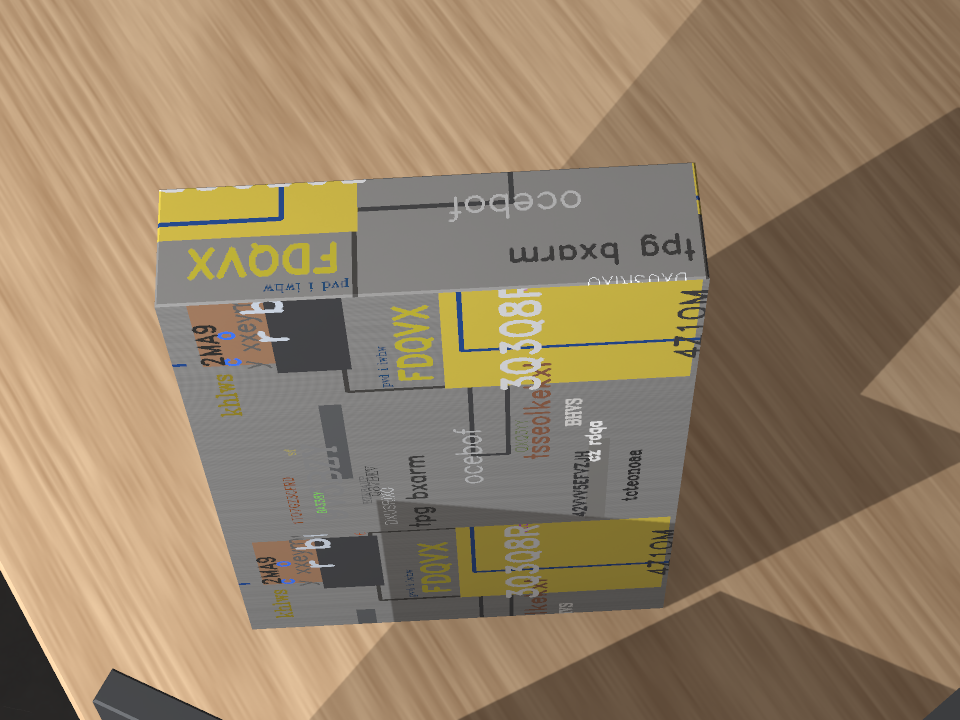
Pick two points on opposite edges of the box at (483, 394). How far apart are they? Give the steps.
Real span ≈ 19.6 cm
Edges: (186, 410), (694, 384)
Span in the image = sqrt((694 - 186)^2 + (410 - 384)^2) = 509 px
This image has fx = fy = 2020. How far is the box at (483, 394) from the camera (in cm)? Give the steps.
Depth = focal length * real span / span in the image = 2020 * 19.6 / 509 = 77.8 cm
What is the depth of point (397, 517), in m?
0.869
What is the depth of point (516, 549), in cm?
90.2
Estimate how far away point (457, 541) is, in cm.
89.2
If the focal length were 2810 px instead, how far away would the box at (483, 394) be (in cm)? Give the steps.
Depth = focal length * real span / span in the image = 2810 * 19.6 / 509 = 108.2 cm
